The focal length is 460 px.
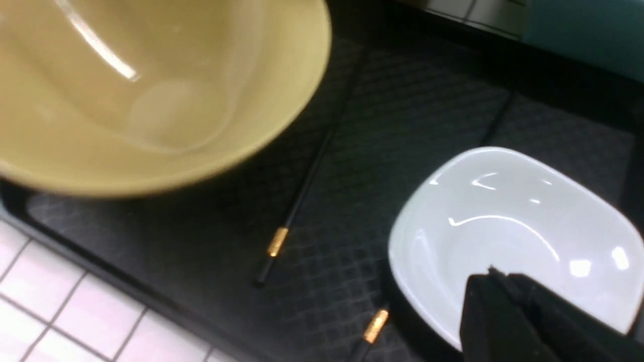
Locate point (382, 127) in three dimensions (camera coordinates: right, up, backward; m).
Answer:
(0.039, 0.047, -0.344)

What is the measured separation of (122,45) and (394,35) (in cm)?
21.8

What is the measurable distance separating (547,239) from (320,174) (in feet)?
0.506

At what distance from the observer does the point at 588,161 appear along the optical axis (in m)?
0.325

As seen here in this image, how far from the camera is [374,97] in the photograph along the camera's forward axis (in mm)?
359

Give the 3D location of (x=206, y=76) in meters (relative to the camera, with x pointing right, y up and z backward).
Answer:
(-0.098, 0.088, -0.359)

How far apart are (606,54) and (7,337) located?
44.6cm

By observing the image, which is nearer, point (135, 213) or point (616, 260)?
point (616, 260)

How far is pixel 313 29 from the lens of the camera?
0.277 meters

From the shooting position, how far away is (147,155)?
0.319m

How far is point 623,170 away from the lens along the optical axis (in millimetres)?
321

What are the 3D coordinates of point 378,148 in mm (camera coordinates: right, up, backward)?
(34, 30, -336)

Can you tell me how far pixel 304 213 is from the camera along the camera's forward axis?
0.311 metres

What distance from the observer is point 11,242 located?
0.994 feet

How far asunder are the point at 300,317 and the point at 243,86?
0.168 meters

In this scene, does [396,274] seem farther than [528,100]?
No

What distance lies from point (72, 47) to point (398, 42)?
249 millimetres

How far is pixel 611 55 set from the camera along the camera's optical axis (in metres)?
0.339

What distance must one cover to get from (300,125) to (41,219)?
0.189m

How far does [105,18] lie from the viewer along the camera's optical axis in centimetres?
33.8

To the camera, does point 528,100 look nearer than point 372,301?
No
